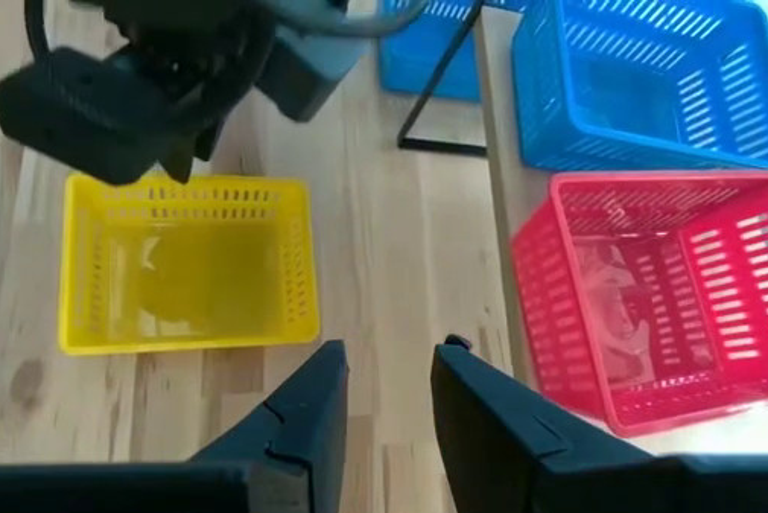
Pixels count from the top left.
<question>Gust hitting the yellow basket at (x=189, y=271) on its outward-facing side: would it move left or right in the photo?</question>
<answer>right</answer>
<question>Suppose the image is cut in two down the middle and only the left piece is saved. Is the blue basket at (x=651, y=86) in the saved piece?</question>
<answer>no</answer>
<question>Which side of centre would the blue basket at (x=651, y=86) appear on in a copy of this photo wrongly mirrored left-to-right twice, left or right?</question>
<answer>right</answer>
